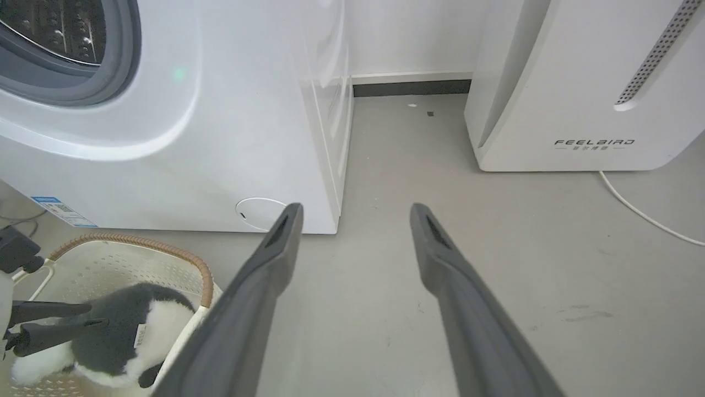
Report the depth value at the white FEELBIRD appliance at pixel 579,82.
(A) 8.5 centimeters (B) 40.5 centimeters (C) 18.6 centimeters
(B)
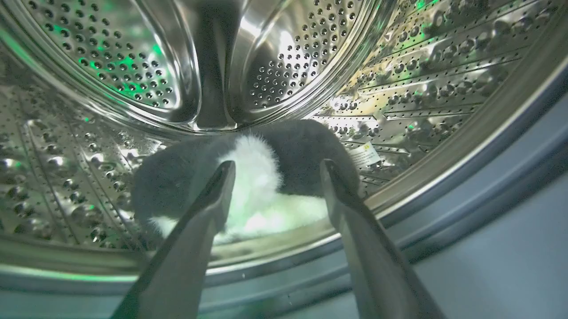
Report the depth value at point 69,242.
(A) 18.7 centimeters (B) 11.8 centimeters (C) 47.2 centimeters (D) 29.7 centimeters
(B)
